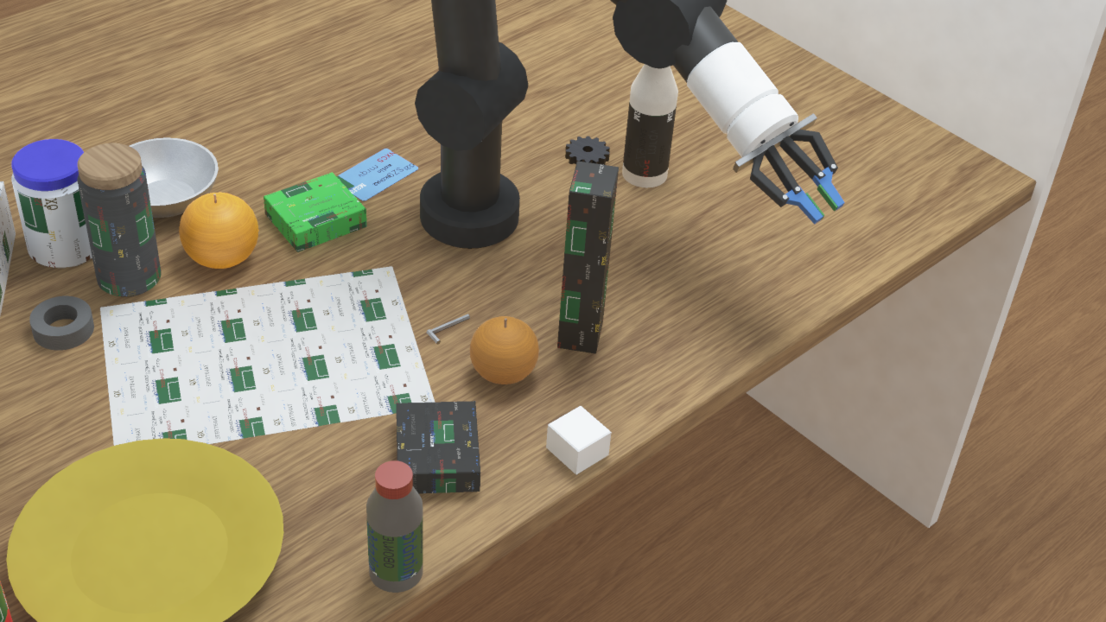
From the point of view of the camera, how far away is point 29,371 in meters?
1.47

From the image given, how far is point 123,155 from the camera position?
1472 mm

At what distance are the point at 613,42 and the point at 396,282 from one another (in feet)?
1.76

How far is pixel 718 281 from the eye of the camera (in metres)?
1.62

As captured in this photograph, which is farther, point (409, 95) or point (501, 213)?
point (409, 95)

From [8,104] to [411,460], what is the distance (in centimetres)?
75.3

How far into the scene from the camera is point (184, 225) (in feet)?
5.09

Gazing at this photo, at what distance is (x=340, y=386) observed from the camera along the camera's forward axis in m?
1.47

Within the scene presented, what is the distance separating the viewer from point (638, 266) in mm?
1627

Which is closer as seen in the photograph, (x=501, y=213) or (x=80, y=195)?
(x=80, y=195)

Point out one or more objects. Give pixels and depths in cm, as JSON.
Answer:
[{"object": "jar", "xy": [51, 203], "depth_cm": 151.3}, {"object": "card", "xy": [376, 174], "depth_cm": 172.0}]

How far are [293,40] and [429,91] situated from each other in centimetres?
45.5

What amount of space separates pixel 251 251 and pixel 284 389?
18.3cm

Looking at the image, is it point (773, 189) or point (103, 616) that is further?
point (773, 189)

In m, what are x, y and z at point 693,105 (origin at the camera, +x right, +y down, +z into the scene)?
(0.170, -0.248, 1.856)

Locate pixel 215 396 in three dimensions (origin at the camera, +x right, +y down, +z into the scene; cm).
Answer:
(-32.0, 8.1, 145.3)

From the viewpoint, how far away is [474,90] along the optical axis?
1508mm

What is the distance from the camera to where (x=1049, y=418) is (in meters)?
2.36
